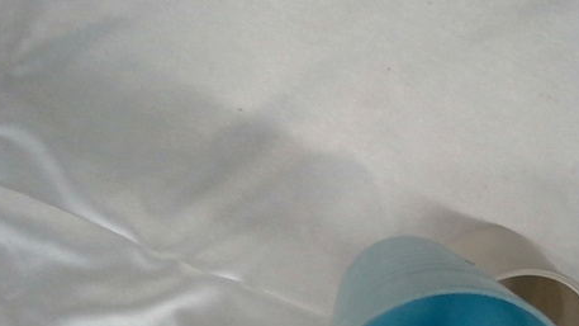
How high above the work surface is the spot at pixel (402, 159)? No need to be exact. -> Approximately 0 cm.
